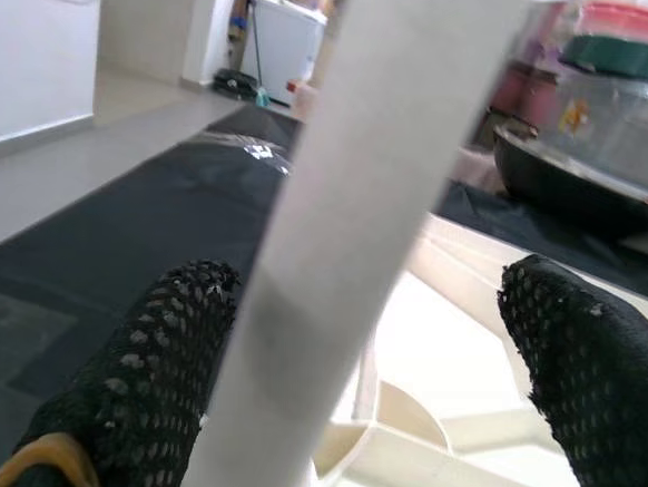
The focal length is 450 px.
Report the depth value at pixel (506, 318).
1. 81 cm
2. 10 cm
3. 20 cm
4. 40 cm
2
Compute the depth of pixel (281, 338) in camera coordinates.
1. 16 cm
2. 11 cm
2
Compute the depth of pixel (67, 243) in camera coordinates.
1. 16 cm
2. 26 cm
2
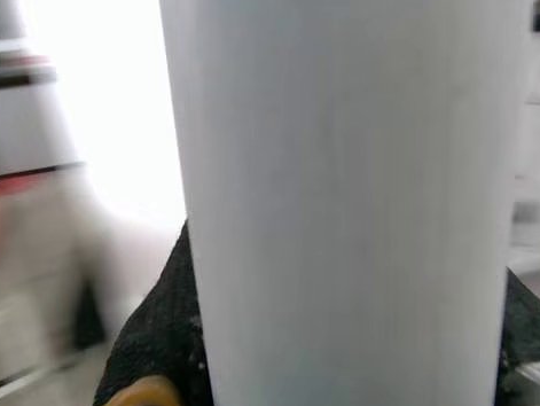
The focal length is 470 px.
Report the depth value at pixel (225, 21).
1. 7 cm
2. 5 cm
2
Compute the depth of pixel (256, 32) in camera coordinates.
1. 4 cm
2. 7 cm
1
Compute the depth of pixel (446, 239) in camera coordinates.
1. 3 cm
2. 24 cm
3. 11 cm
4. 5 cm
4
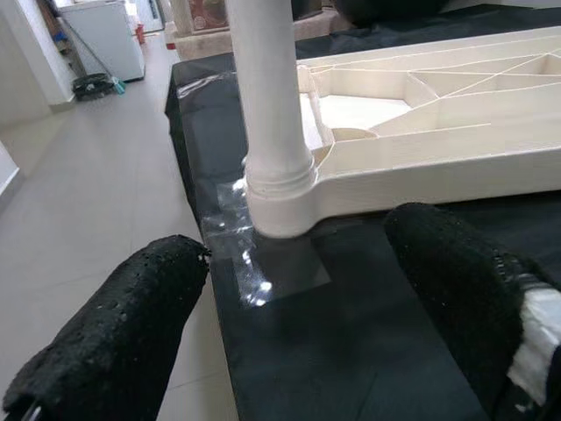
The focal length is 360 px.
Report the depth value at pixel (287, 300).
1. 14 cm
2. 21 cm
2
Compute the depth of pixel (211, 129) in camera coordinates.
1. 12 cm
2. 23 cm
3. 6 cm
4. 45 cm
4
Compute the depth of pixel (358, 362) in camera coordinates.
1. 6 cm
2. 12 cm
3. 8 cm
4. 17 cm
4
